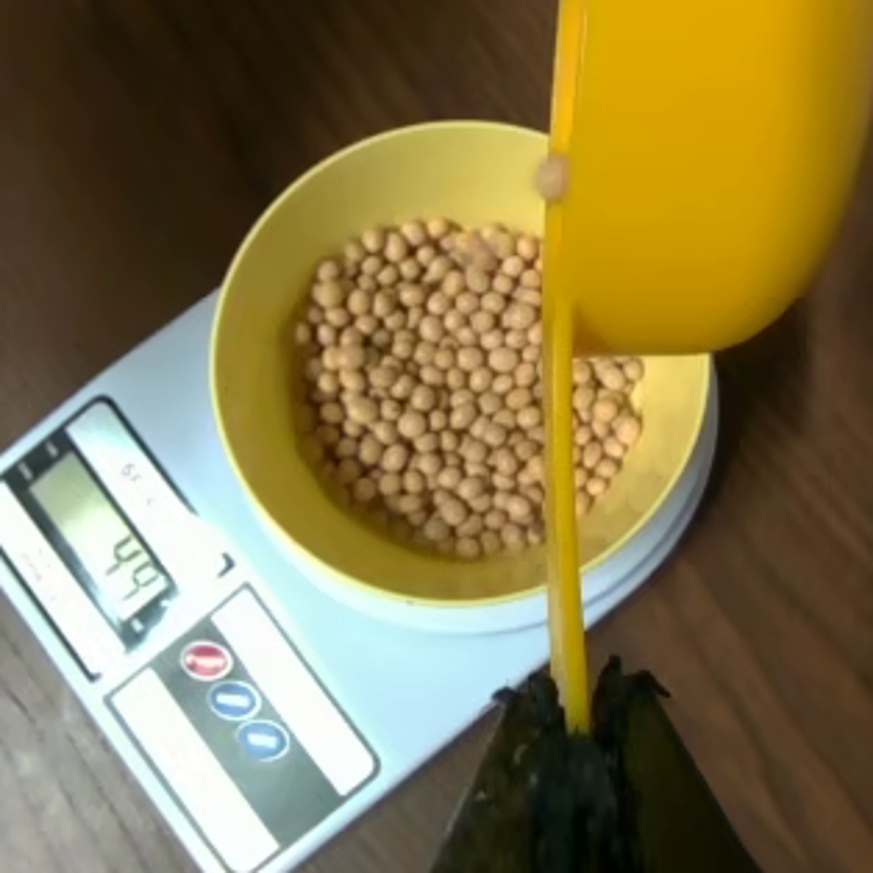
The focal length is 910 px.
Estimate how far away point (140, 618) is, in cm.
26.6
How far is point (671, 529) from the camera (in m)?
0.265
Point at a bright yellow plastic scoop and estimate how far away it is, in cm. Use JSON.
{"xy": [718, 34], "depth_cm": 8.9}
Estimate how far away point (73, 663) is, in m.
0.267
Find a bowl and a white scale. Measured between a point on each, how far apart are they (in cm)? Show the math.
Bowl: at (440, 168), depth ≈ 23.6 cm
White scale: at (273, 690), depth ≈ 26.2 cm
Difference in the image plane ≈ 15.3 cm
Depth difference = 26.2 - 23.6 = 2.6 cm
Distance = √(difference in the image plane² + depth difference²) = √(15.3² + 2.6²) = 15.5 cm
